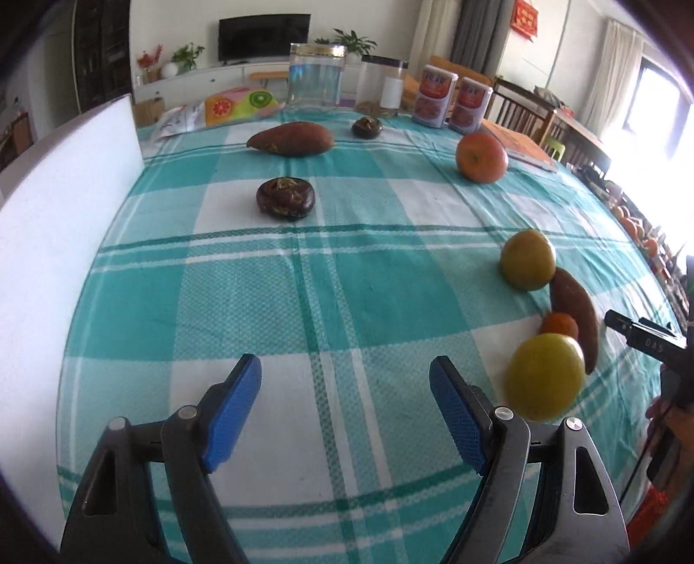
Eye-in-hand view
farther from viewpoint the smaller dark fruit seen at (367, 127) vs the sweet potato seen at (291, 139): the smaller dark fruit
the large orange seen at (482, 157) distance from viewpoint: 0.257 m
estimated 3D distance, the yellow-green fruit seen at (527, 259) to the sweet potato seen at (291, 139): 0.248 m
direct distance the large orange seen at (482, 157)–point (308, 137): 0.199 m
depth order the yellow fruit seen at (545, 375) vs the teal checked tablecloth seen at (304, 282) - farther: the teal checked tablecloth
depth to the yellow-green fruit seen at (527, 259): 0.166 m
